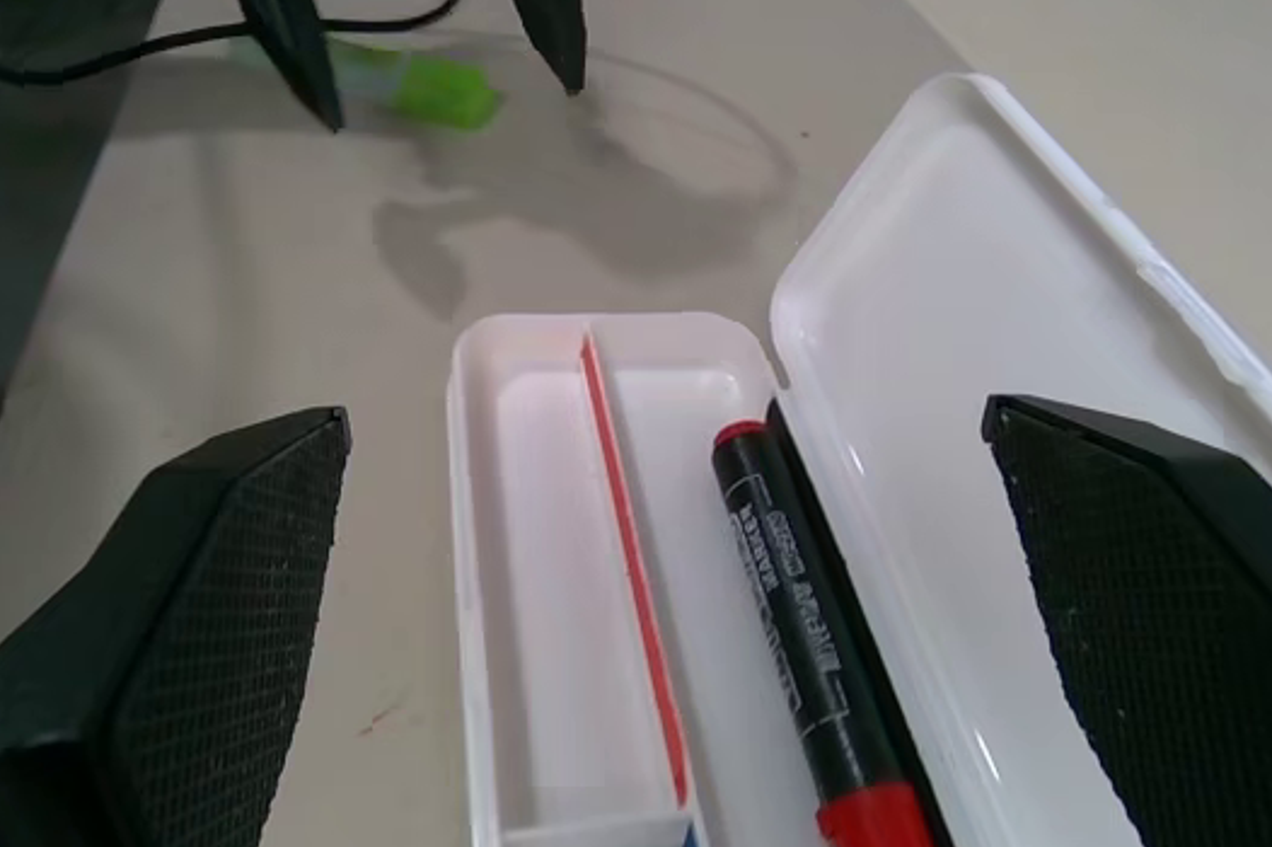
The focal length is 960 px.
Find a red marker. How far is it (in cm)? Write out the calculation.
Position in the image: (871, 814)
Endpoints: (790, 704), (864, 675)
Span in the image = √((864 − 790)² + (704 − 675)²) = 79 px
Physical span ≈ 1.6 cm
Distance from the camera = focal length × physical span / span in the image = 960 × 1.6 / 79 = 19.4 cm
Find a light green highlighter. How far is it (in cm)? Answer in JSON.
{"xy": [429, 88], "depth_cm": 38.3}
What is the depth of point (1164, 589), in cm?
7.3
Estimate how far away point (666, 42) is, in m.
0.44
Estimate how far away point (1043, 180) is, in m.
0.19
